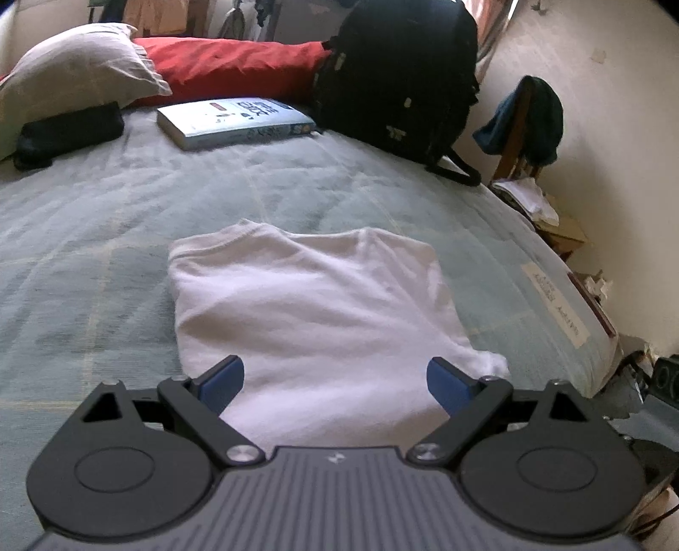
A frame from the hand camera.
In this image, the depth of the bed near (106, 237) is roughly 242 mm.
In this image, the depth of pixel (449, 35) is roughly 474 mm.
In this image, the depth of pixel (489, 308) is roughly 330 mm.
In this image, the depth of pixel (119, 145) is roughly 378 mm.
